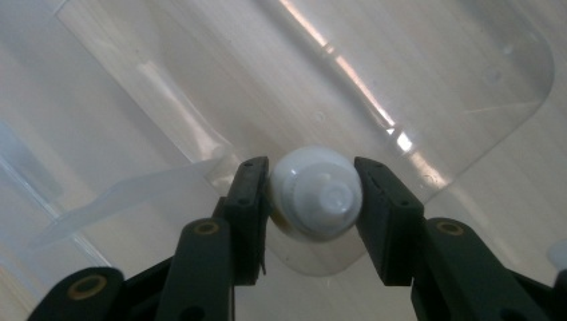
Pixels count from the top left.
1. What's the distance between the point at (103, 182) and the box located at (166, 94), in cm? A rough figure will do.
about 6cm
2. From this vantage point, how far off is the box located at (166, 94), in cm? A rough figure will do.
about 16cm
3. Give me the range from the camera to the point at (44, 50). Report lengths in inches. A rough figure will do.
about 6in
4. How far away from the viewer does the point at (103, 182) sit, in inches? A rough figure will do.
about 7in
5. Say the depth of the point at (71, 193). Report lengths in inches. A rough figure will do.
about 7in
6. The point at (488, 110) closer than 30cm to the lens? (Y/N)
Y
